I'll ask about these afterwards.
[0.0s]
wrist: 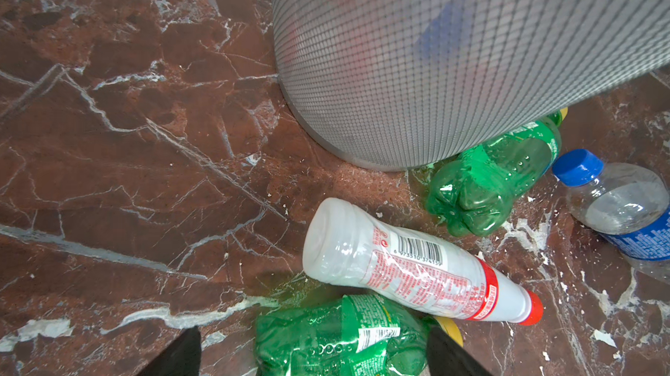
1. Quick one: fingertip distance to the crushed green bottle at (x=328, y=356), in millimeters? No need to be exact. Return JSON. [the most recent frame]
{"estimate_mm": 80}
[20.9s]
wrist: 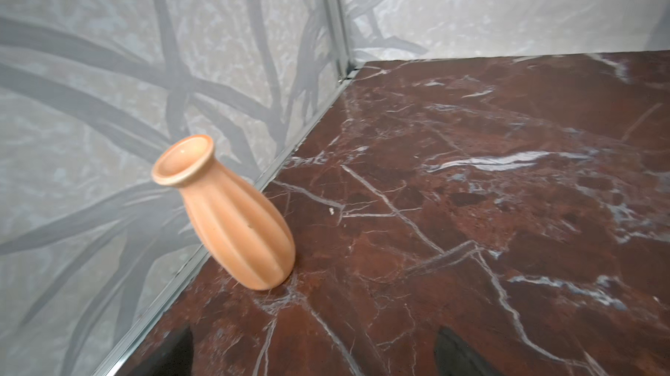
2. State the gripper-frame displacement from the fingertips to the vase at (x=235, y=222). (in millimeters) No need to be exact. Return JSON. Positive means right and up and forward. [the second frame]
{"right_mm": -48, "up_mm": 4, "forward_mm": 77}
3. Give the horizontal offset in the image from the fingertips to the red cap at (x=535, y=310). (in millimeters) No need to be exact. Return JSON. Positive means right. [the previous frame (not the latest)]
{"right_mm": 185}
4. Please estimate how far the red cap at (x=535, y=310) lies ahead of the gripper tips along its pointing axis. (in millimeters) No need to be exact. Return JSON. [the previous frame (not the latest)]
{"estimate_mm": 82}
